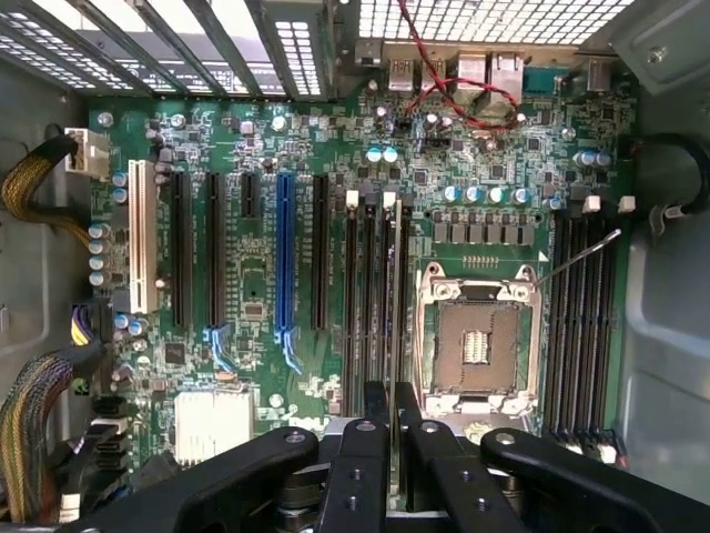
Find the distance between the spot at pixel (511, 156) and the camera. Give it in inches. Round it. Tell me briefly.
The distance between the lens and the spot at pixel (511, 156) is 10in.
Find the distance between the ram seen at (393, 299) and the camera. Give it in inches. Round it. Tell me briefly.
The distance between the lens and the ram seen at (393, 299) is 10in.
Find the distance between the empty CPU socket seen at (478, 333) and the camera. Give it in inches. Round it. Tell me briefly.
The distance between the lens and the empty CPU socket seen at (478, 333) is 10in.
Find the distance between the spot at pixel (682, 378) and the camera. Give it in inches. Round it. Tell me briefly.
The distance between the lens and the spot at pixel (682, 378) is 9in.
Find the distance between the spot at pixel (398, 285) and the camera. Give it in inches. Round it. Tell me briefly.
The distance between the lens and the spot at pixel (398, 285) is 10in.
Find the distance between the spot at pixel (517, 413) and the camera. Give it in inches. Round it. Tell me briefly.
The distance between the lens and the spot at pixel (517, 413) is 11in.
